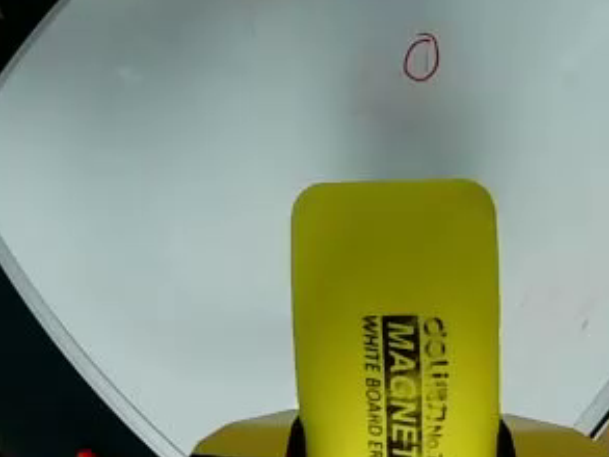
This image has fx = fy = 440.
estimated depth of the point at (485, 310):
8.5 centimetres
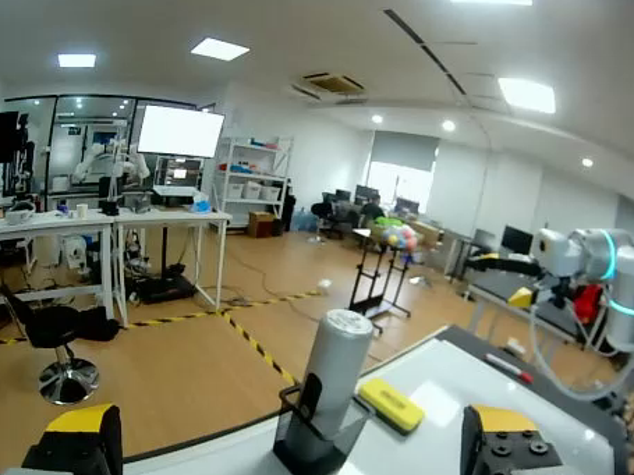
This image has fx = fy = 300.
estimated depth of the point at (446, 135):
465.1 centimetres
